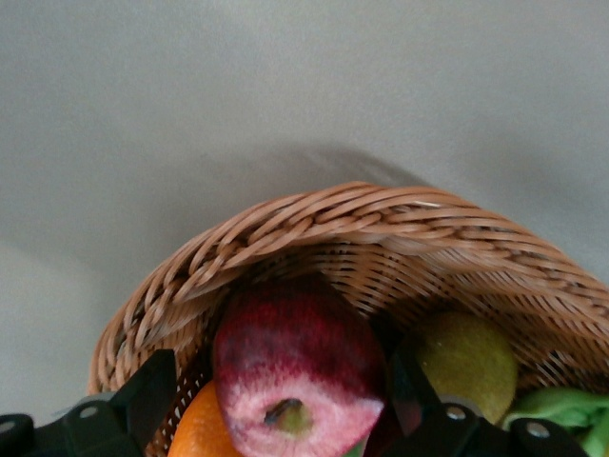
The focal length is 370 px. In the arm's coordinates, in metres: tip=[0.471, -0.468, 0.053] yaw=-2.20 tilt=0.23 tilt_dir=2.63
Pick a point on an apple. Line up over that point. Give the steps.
Apple: at (301, 368)
Where the gripper would land: (284, 372)
Gap right in the picture ≈ 0.007 m
Gap up in the picture ≈ 0.024 m
Picture right, in the arm's axes = (cos(yaw), sin(yaw)) = (cos(-2.20), sin(-2.20)) = (-0.589, -0.808)
Picture up, in the arm's axes = (-sin(yaw), cos(yaw)) = (0.808, -0.589)
Move = gap right × picture right + gap up × picture up = 0.007 × (-0.589, -0.808) + 0.024 × (0.808, -0.589) = (0.015, -0.020) m
Goal = tip + move = (0.471, -0.468) + (0.015, -0.020) = (0.486, -0.488) m
Length of the move = √(0.015² + (-0.020)²) = 0.025 m
Lined up to begin with (within 0.02 m)? 0.025 ≥ 0.02, so no
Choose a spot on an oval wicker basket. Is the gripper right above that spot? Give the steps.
Oval wicker basket: at (409, 252)
Where the gripper would land: (284, 372)
Gap right in the picture ≈ 0.064 m
Gap up in the picture ≈ 0.041 m
Picture right, in the arm's axes = (cos(yaw), sin(yaw)) = (cos(-2.20), sin(-2.20)) = (-0.589, -0.808)
Picture up, in the arm's axes = (-sin(yaw), cos(yaw)) = (0.808, -0.589)
Move = gap right × picture right + gap up × picture up = 0.064 × (-0.589, -0.808) + 0.041 × (0.808, -0.589) = (-0.005, -0.076) m
Goal = tip + move = (0.471, -0.468) + (-0.005, -0.076) = (0.466, -0.544) m
Length of the move = √((-0.005)² + (-0.076)²) = 0.076 m
Lined up (within 0.02 m)? 0.076 ≥ 0.02, so no
